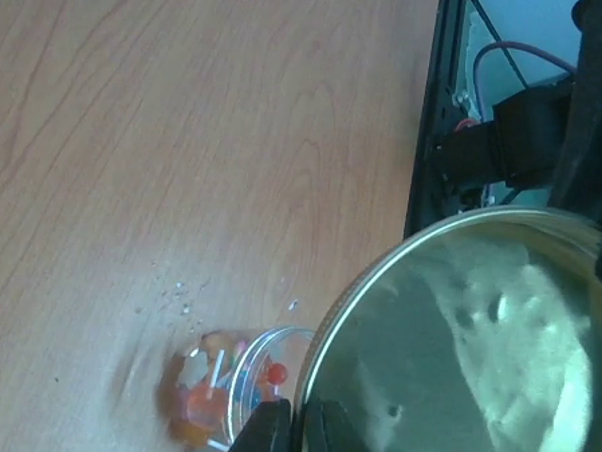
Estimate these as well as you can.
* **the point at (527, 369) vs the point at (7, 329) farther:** the point at (7, 329)
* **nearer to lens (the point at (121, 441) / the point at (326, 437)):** the point at (326, 437)
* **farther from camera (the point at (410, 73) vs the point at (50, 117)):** the point at (410, 73)
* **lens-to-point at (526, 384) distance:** 11 centimetres
